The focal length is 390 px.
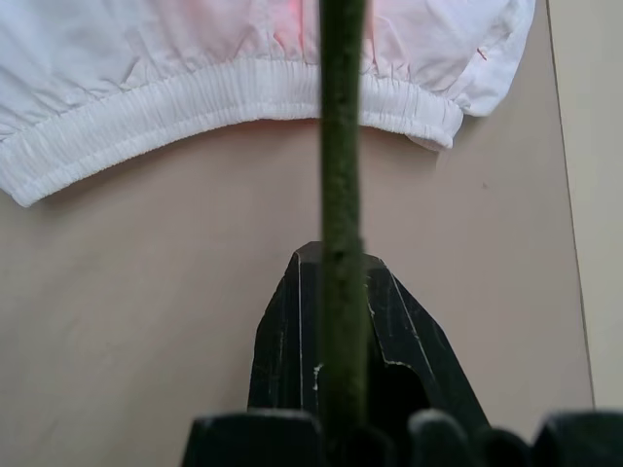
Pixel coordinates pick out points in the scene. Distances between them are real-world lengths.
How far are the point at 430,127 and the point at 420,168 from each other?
25 millimetres

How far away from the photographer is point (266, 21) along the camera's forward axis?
159 mm

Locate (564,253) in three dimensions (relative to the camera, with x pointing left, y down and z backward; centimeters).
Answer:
(-18.1, 1.4, -26.8)

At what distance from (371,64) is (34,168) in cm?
15.0

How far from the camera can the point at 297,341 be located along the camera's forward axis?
2.57 inches

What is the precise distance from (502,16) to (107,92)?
0.725 feet

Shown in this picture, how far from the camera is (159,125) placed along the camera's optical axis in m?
0.151

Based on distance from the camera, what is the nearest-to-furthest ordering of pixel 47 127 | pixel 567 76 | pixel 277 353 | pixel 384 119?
1. pixel 277 353
2. pixel 47 127
3. pixel 384 119
4. pixel 567 76

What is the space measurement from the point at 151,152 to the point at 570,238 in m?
0.278

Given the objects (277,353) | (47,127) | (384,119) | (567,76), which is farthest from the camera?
(567,76)

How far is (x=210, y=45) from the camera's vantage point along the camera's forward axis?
0.517ft

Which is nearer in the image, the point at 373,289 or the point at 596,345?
the point at 373,289

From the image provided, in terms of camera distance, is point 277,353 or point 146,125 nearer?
point 277,353

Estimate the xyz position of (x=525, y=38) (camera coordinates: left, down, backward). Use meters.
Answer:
(-0.136, -0.121, -0.236)

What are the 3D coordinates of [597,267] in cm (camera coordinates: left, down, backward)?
(-21.4, 2.5, -28.0)

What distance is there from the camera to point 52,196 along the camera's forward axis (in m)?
0.150

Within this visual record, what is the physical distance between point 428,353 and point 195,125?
0.130 metres

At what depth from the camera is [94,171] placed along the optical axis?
0.142 m

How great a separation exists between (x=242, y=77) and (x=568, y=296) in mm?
263

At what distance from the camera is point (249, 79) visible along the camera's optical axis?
163 mm

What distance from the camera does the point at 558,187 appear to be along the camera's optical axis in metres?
0.266

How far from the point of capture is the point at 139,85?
0.500 feet
